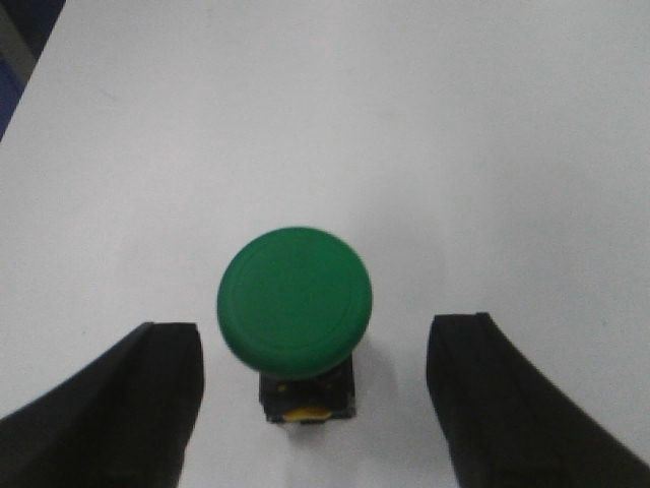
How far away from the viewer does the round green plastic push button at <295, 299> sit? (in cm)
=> 13.0 cm.
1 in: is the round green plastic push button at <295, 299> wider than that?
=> Yes.
